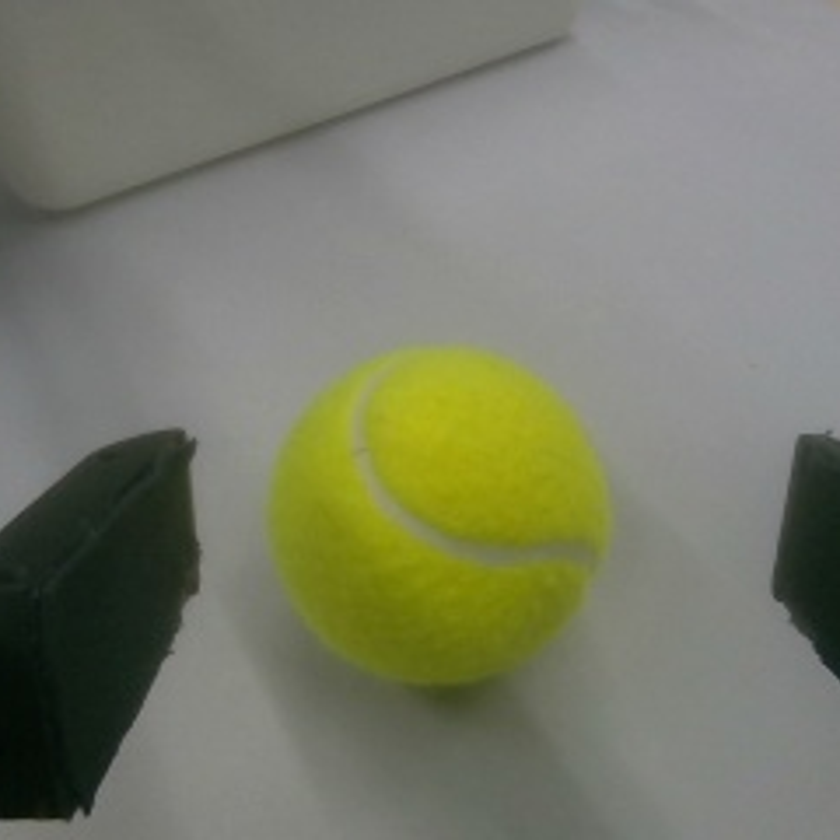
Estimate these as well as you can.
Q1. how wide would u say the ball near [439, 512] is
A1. Somewhere near 6.1 cm.

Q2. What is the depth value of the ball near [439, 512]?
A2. Depth: 12.3 cm.

